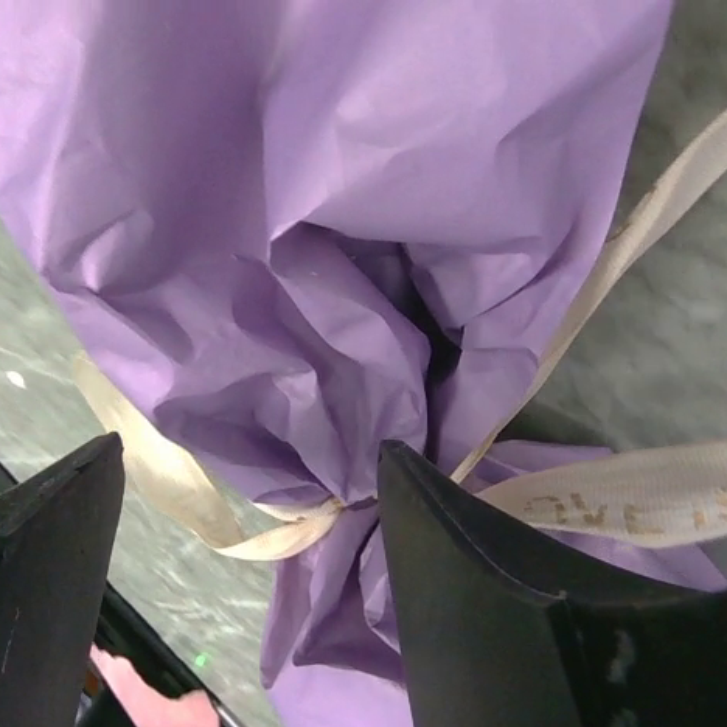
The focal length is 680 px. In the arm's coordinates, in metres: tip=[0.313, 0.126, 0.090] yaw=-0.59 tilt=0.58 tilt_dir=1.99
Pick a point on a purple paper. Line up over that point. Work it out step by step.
Purple paper: pixel (294, 177)
Going straight down, the gripper lands at: (267, 430)
Offset right in the picture: about 0.007 m
Offset up in the picture: about 0.060 m
Picture right, in the arm's axes = (cos(yaw), sin(yaw)) = (cos(-0.59), sin(-0.59)) = (0.831, -0.556)
Picture up, in the arm's axes = (-sin(yaw), cos(yaw)) = (0.556, 0.831)
Move = offset right * picture right + offset up * picture up = 0.007 * (0.831, -0.556) + 0.060 * (0.556, 0.831) = (0.039, 0.046) m
New position = tip + move = (0.313, 0.126) + (0.039, 0.046) = (0.352, 0.172) m
Length of the move = sqrt(0.039^2 + 0.046^2) = 0.060 m
Lined up before moving (within 0.02 m)? 0.060 >= 0.02, so no
